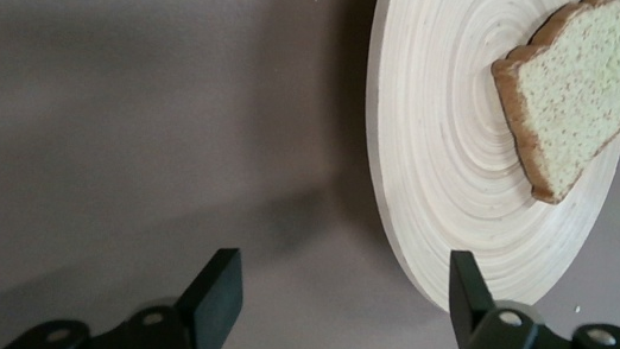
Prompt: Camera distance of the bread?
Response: ~33.4 centimeters.

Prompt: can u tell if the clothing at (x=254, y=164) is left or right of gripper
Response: I can't see the clothing here.

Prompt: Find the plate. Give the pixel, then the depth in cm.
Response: (x=466, y=59), 28.2 centimeters

